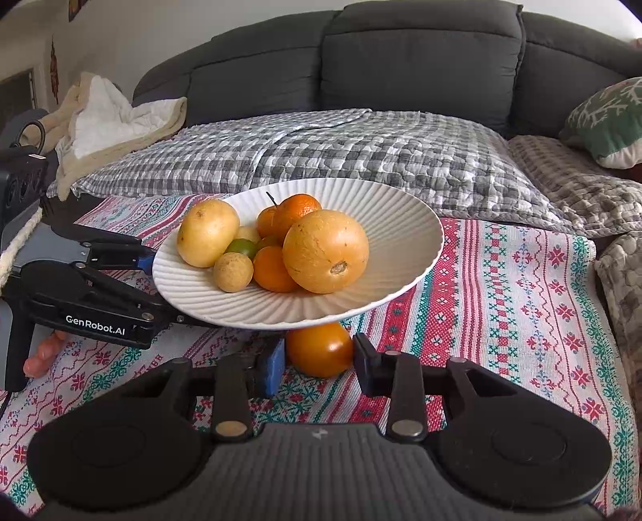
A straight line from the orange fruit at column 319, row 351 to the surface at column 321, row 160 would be twenty-seven centimetres long.
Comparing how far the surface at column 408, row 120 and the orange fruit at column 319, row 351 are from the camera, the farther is the surface at column 408, row 120.
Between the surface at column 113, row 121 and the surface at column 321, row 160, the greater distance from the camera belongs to the surface at column 113, row 121.
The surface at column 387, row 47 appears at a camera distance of sixty-two centimetres.
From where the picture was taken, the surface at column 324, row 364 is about twelve centimetres away.
